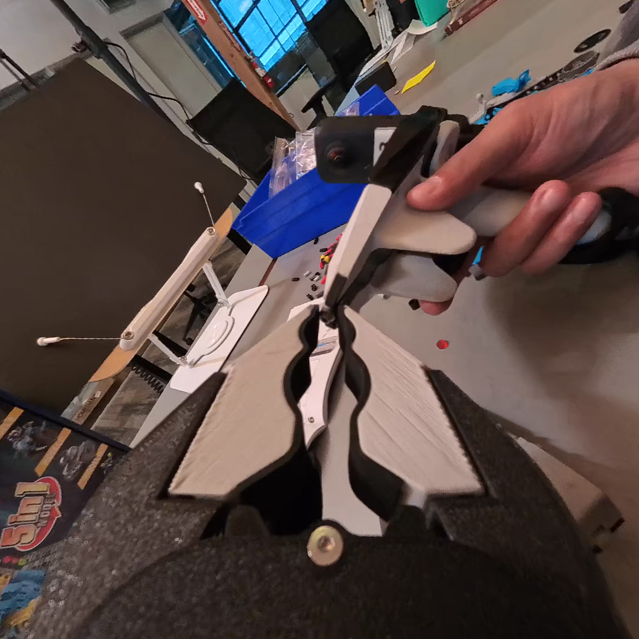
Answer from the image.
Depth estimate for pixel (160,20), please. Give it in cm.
487.8 cm
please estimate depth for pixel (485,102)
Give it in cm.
43.8 cm
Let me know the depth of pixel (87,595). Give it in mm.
48 mm
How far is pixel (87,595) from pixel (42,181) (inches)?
21.9 in
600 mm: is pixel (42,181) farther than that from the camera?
no
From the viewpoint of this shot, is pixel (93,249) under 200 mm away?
no
